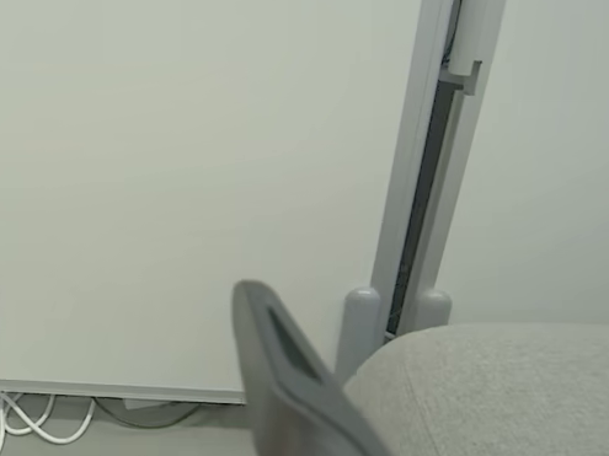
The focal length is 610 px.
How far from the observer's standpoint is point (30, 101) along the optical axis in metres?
0.606

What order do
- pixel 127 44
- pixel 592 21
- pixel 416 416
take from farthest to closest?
pixel 592 21, pixel 127 44, pixel 416 416

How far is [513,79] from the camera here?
2.264 ft

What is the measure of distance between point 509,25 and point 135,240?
435 mm

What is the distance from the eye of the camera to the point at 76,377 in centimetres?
74.6

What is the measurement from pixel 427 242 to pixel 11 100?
493 mm

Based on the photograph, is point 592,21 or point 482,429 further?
point 592,21

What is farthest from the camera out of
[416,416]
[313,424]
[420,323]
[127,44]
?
[420,323]

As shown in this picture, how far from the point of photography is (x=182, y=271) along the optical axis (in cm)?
71.3

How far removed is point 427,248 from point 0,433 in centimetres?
59.9

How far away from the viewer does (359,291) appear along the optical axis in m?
0.759

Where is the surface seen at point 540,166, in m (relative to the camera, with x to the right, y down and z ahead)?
(0.238, -0.063, 0.733)

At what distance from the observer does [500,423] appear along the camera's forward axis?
0.380m

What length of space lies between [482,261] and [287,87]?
307 millimetres

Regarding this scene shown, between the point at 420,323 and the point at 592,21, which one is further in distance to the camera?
the point at 420,323

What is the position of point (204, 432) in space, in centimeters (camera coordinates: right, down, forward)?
(-13.3, 28.3, 82.0)

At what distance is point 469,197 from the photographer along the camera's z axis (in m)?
0.738

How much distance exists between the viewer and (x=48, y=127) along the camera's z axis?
2.035 ft

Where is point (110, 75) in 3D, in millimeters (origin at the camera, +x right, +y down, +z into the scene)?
(-199, -162, 613)

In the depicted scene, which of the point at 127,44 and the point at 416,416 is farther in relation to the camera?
the point at 127,44

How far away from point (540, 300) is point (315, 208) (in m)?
0.292

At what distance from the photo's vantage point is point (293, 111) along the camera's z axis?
66.4 cm

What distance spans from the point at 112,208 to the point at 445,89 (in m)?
0.372
